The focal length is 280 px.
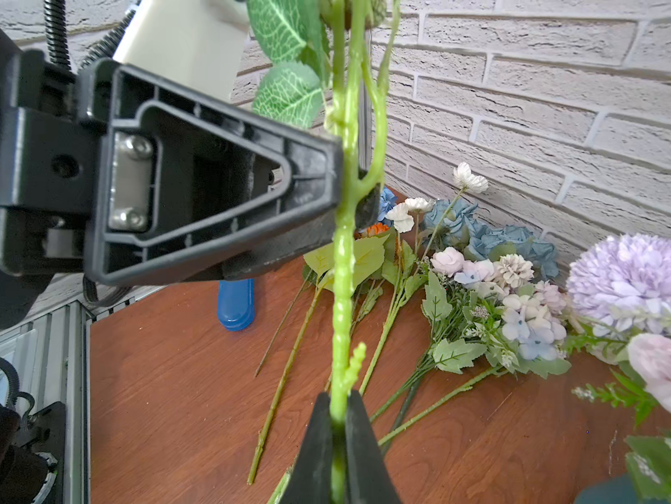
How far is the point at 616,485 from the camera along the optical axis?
258 mm

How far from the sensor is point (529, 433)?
344 millimetres

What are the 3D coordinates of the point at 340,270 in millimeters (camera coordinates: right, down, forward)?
(1, 5, 80)

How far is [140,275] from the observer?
0.084m

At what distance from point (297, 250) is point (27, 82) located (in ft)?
0.304

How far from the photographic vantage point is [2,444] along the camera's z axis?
29.7 cm

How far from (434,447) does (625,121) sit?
0.453 meters

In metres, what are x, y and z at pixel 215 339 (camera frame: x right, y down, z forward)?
(-0.201, 0.137, 0.479)

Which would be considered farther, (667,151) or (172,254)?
(667,151)

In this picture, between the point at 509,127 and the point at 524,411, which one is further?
the point at 509,127

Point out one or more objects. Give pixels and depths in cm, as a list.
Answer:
- cream rose stem (343, 305): 8.0 cm

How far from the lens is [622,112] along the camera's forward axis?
0.355 metres

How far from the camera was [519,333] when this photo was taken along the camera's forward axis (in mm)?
330

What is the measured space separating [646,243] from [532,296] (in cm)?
21.6

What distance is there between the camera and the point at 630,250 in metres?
0.156

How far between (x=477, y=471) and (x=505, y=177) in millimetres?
434

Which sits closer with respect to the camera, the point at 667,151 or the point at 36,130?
the point at 36,130

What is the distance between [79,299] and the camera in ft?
1.884
